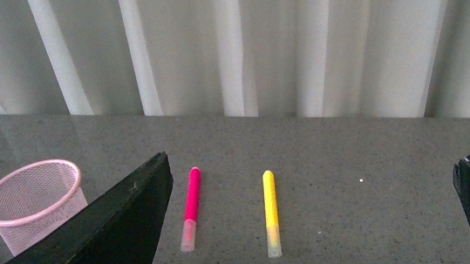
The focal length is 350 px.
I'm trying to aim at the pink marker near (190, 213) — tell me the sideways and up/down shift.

12.2 centimeters left and 29.0 centimeters down

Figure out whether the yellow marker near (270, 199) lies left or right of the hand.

left

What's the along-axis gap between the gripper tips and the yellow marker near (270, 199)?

24.4 centimeters

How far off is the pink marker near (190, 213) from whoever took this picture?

43.9 centimeters

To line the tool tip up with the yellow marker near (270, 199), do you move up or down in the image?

down

